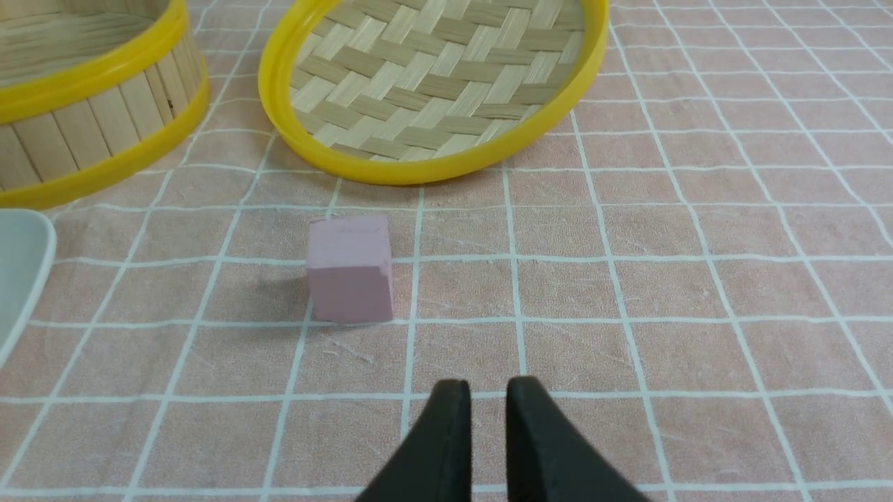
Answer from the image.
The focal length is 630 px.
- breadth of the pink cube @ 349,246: 1.4 inches.
